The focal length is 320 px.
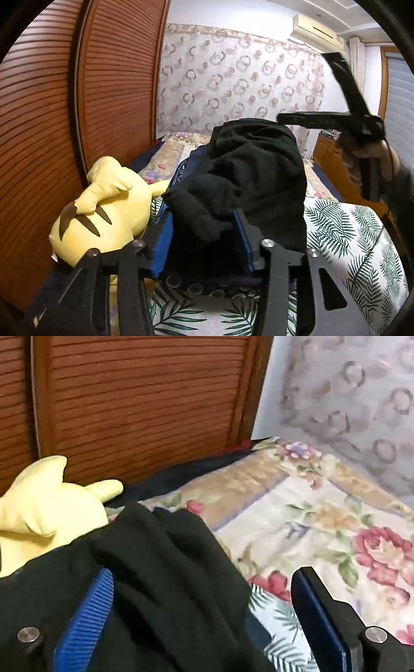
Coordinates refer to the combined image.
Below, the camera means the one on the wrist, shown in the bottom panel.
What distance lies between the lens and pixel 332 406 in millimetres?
1188

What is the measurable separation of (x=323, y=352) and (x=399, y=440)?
1.500 feet

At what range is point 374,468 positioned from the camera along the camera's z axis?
1.164 m

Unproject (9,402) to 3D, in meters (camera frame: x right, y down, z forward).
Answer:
(-0.349, -0.177, 0.463)

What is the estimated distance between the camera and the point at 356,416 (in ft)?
3.712

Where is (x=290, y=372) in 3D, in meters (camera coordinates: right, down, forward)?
(0.357, -0.552, 1.239)

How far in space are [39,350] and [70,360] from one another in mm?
66

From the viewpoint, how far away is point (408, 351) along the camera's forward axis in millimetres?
870

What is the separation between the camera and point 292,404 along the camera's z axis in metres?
1.307

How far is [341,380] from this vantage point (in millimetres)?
1113

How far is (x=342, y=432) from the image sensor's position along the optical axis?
1203 millimetres

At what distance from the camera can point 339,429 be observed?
120.9cm
